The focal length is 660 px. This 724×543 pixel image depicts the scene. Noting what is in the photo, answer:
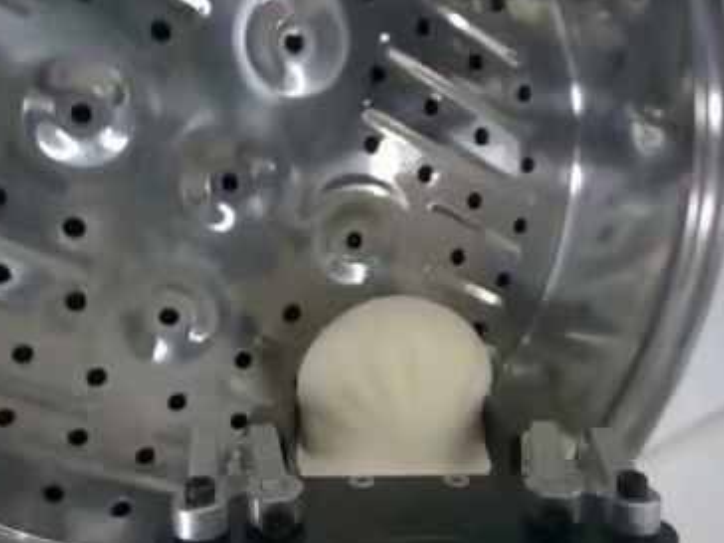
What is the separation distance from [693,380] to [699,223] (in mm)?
367

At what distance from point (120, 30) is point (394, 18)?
0.093 metres

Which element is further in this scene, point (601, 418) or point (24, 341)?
point (601, 418)

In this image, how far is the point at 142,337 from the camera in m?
0.228

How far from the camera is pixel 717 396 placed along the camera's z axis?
21.29 inches

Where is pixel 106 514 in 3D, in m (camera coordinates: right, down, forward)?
(-0.093, 0.088, 0.238)

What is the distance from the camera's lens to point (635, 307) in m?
0.234

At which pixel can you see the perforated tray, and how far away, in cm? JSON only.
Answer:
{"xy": [20, 185], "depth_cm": 20.3}

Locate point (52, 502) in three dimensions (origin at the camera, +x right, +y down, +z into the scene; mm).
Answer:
(-110, 82, 232)

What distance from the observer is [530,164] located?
10.48 inches

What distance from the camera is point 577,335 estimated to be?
10.09 inches

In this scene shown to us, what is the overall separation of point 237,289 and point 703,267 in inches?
6.23

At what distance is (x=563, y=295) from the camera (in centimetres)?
26.9

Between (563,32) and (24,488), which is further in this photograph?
(563,32)

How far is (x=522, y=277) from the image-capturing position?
0.273 m

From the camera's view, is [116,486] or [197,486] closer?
[197,486]

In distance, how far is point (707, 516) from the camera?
18.77 inches

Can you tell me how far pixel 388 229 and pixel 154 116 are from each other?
0.304 feet
